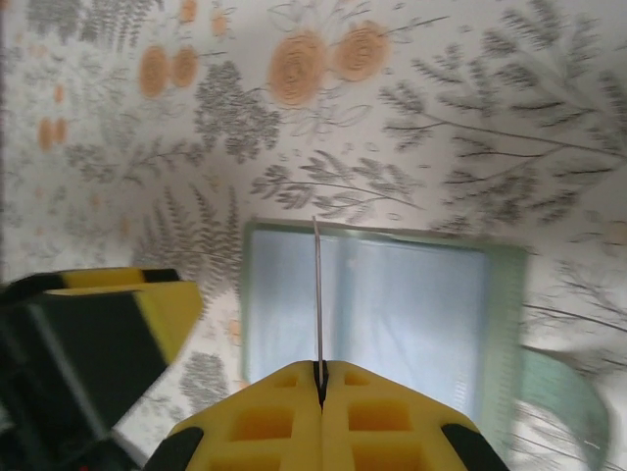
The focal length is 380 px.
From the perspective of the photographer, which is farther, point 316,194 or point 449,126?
point 316,194

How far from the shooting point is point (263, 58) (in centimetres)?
23.2

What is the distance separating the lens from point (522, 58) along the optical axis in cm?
15.2

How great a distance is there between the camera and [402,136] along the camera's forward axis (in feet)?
0.600

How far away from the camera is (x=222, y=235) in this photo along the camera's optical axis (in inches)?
10.22

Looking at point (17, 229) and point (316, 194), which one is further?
point (17, 229)

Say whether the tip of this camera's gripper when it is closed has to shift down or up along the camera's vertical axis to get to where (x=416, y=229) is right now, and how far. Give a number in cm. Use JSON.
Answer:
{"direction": "up", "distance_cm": 3.8}

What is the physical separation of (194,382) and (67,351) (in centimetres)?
16.0

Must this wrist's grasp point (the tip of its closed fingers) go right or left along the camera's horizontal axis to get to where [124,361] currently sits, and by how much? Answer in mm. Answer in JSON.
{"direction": "left", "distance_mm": 78}

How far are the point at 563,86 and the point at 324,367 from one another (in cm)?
14.0

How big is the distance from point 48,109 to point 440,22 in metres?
0.433

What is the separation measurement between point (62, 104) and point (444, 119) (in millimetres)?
406

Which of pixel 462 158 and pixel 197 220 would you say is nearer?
pixel 462 158

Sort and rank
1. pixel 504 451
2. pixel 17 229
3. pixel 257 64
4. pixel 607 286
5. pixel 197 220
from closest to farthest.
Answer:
pixel 607 286
pixel 504 451
pixel 257 64
pixel 197 220
pixel 17 229

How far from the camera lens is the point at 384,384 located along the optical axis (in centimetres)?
7.7

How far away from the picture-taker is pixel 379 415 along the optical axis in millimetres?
71

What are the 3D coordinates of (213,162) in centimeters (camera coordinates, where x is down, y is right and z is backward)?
(-5.0, -7.1, -26.3)

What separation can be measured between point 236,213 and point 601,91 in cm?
19.6

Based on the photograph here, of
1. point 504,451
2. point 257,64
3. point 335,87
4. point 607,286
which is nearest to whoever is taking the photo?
point 607,286

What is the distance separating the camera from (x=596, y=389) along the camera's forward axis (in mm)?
142

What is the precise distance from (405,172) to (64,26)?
408mm

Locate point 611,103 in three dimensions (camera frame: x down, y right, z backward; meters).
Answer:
(-0.047, 0.107, -0.136)

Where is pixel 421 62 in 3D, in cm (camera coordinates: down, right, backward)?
(-8.0, 4.9, -17.6)

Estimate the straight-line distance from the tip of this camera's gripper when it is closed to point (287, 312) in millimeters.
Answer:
138

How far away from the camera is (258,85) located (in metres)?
0.236

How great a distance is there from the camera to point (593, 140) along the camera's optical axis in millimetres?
140

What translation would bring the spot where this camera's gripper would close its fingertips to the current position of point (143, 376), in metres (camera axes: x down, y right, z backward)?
(0.022, -0.072, -0.063)
